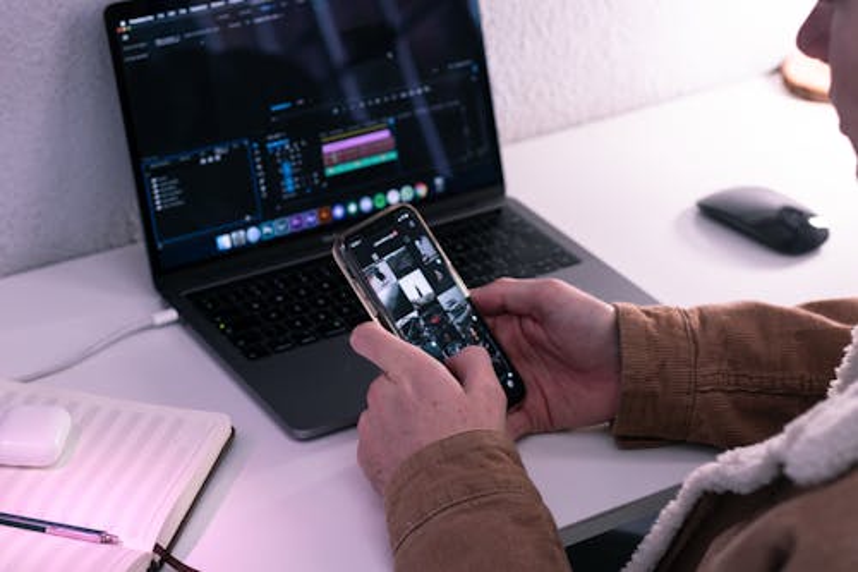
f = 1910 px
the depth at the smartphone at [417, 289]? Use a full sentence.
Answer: The distance between the lens and the smartphone at [417, 289] is 121.7 centimetres.
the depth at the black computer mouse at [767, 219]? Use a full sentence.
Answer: The distance between the lens and the black computer mouse at [767, 219] is 139.0 centimetres.
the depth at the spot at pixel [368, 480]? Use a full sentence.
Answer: The distance between the lens and the spot at pixel [368, 480] is 116.7 centimetres.
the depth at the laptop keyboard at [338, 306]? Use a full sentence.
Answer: The distance between the lens and the laptop keyboard at [338, 306] is 131.9 centimetres.
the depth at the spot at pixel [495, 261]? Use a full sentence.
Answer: The distance between the lens and the spot at pixel [495, 261] is 137.2 centimetres.
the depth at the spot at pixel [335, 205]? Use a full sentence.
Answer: The distance between the lens and the spot at pixel [335, 205] is 140.4 centimetres.
